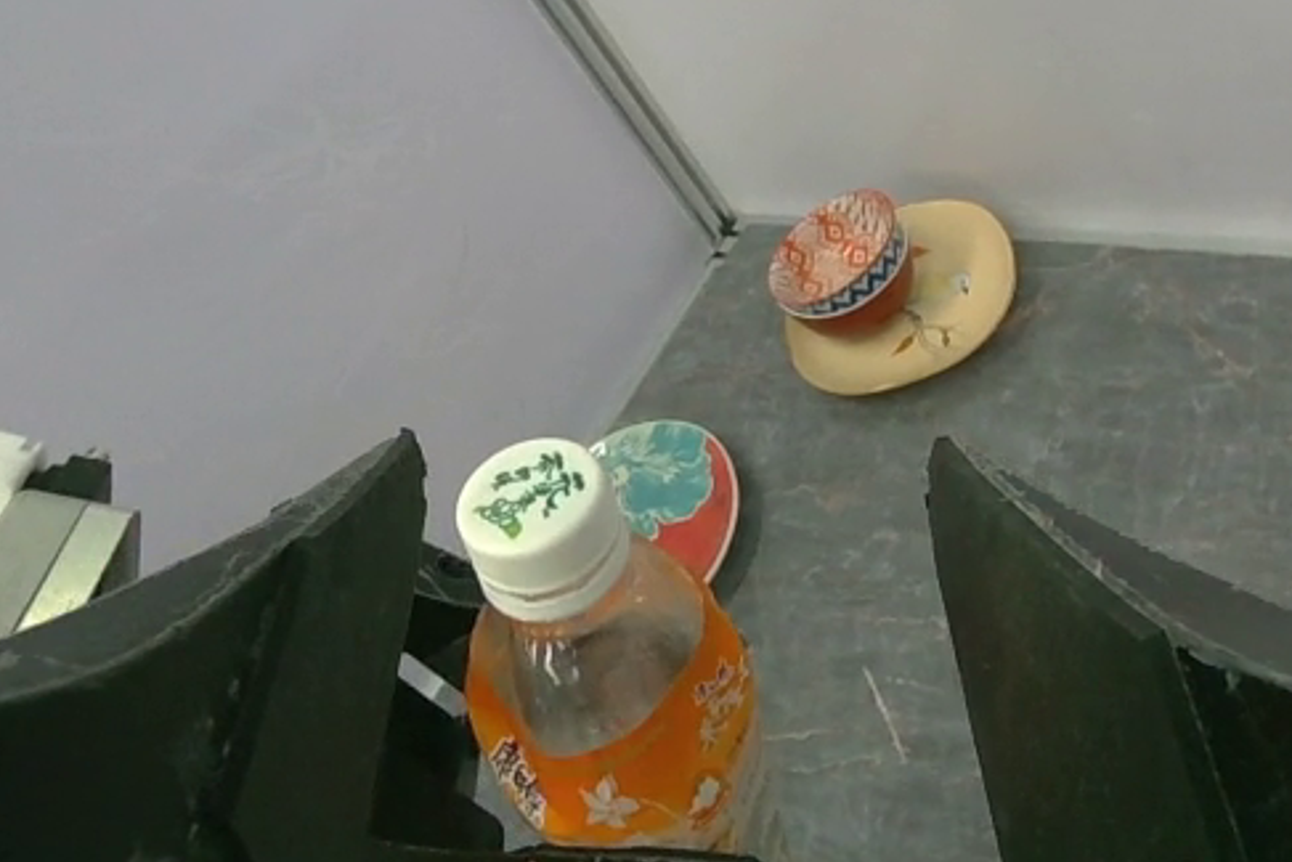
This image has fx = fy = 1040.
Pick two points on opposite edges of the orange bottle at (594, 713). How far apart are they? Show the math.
True size ≈ 6.3 cm
Opposite edges: (479, 741), (752, 675)
Apparent size = √((752 - 479)² + (741 - 675)²) = 281 px
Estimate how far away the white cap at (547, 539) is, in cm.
19.6
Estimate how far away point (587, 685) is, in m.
0.209
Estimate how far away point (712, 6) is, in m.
0.859
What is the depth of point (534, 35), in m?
0.939
